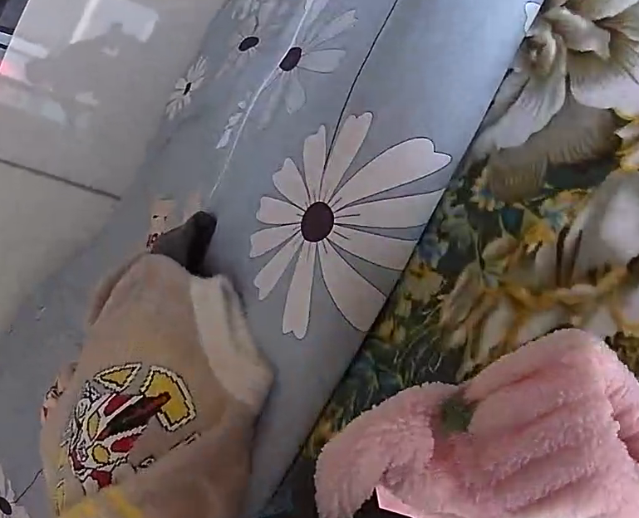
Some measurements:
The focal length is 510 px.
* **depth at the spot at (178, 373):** 18.9 inches
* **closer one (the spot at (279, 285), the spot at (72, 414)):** the spot at (279, 285)
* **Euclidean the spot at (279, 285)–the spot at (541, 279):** 8.9 inches
